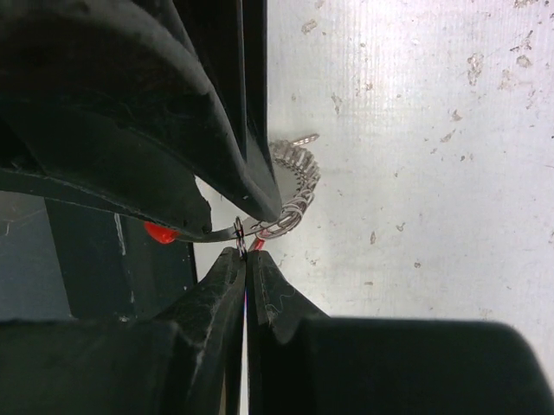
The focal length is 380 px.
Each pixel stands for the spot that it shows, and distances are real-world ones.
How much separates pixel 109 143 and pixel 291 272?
0.26m

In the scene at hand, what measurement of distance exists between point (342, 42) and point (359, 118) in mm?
57

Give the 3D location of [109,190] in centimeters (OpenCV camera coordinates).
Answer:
(-4.5, -0.5, 9.8)

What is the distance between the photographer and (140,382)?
3.0 centimetres

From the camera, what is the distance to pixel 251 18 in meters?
0.11

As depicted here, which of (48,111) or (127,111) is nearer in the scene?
(127,111)

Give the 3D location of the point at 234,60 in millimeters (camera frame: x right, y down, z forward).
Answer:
(-11, -39, 98)

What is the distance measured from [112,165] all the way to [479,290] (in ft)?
1.07

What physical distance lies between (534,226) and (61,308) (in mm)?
436

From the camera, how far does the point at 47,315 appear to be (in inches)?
14.63

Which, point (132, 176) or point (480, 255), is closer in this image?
point (132, 176)

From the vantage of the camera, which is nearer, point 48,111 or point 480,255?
point 48,111

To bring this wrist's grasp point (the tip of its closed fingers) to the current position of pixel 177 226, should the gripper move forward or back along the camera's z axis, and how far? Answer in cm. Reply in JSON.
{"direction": "back", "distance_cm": 2.3}

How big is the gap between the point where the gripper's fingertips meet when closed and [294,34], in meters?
0.20

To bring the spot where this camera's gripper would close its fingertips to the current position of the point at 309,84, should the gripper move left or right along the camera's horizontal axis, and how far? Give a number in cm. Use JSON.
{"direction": "right", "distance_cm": 3.7}

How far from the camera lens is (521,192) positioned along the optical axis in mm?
303

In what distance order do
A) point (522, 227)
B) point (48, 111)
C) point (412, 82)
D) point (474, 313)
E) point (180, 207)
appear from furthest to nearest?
point (474, 313) > point (522, 227) > point (412, 82) > point (180, 207) > point (48, 111)

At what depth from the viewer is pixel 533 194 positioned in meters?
0.30

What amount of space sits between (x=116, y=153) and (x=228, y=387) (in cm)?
7.1

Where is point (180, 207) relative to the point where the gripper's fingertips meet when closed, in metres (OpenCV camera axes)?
(-0.021, -0.018, -0.019)

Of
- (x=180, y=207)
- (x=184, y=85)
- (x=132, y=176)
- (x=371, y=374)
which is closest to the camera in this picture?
(x=371, y=374)

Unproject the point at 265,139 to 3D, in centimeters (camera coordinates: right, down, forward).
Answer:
(-0.4, -2.4, 13.1)

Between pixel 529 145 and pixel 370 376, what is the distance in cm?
32.3

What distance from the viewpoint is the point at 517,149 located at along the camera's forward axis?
0.962 feet

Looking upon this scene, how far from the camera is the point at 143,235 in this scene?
33.7 centimetres

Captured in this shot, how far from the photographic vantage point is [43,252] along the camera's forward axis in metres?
0.35

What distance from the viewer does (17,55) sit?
1.45 inches
